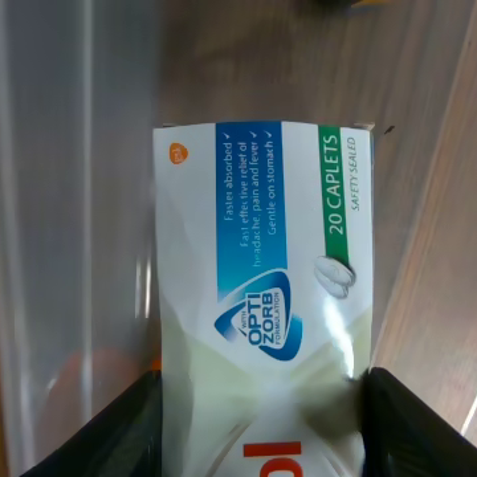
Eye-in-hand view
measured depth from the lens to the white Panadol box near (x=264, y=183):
92 mm.
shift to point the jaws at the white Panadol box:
0 mm to the left; 42 mm up.
